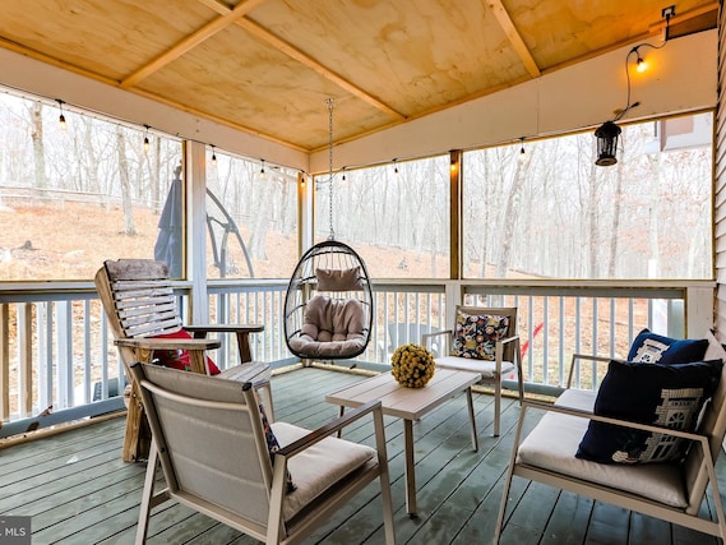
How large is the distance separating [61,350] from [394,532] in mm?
2904

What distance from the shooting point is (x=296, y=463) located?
58.2 inches

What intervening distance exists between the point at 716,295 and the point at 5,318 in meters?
5.13

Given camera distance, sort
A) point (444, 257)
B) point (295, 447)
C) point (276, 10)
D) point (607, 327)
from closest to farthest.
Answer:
point (295, 447)
point (276, 10)
point (607, 327)
point (444, 257)

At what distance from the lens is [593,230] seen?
11.9ft

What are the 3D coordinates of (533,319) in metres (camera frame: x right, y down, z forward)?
(1.66, 0.46, 4.02)

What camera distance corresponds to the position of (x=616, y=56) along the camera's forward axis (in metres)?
3.34

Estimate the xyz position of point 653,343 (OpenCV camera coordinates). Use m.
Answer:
(1.54, 0.38, 2.22)

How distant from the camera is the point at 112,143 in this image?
343 cm

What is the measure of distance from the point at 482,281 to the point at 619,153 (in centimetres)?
157

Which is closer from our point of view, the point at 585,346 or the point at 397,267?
the point at 585,346

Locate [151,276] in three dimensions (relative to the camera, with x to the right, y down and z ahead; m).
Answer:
(-1.55, 0.03, 2.95)

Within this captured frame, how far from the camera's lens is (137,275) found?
282 centimetres

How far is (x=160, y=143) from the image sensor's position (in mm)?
3753

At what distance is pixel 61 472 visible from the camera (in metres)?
2.36

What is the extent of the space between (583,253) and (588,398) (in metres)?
1.73

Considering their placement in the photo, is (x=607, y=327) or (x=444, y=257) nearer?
(x=607, y=327)

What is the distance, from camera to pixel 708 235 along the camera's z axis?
321cm

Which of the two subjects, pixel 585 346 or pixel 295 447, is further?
pixel 585 346

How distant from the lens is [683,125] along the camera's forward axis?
3323 mm

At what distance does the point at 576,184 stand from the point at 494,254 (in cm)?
94

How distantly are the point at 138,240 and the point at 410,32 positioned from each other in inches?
111

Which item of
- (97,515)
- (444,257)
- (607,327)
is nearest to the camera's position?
(97,515)
